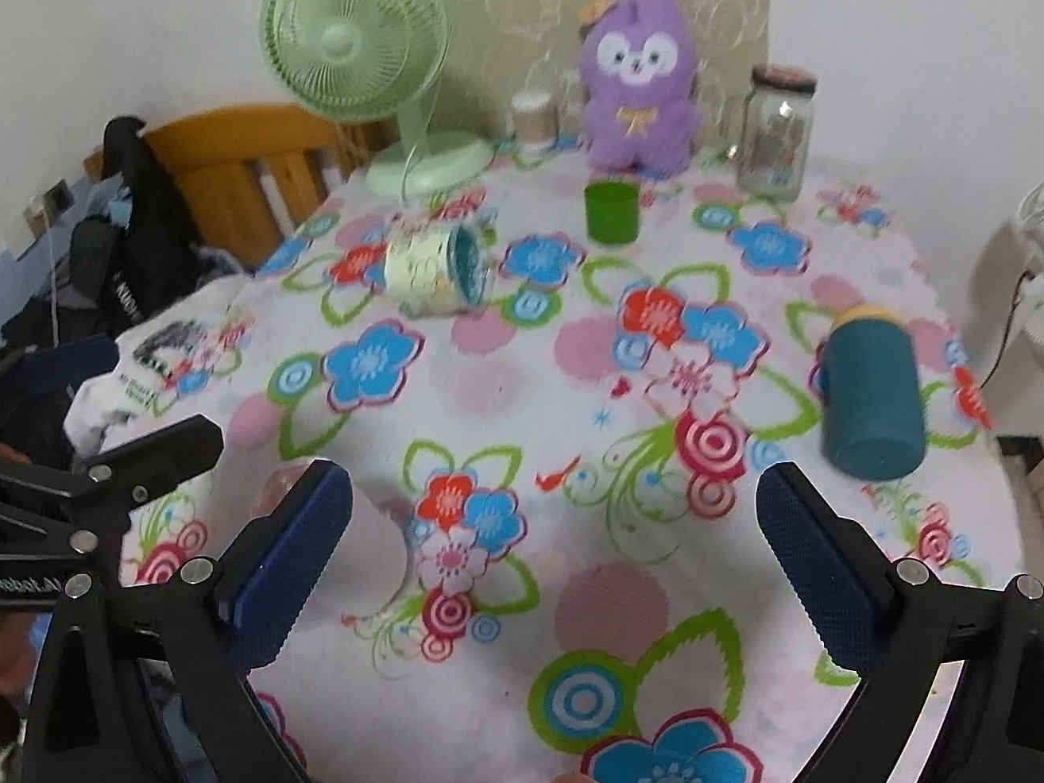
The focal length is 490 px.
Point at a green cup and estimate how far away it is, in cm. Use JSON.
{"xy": [612, 204], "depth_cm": 41.9}
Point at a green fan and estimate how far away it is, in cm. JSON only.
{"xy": [356, 28], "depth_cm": 38.4}
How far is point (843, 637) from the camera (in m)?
0.063
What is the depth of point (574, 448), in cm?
29.5
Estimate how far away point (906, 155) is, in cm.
52.9
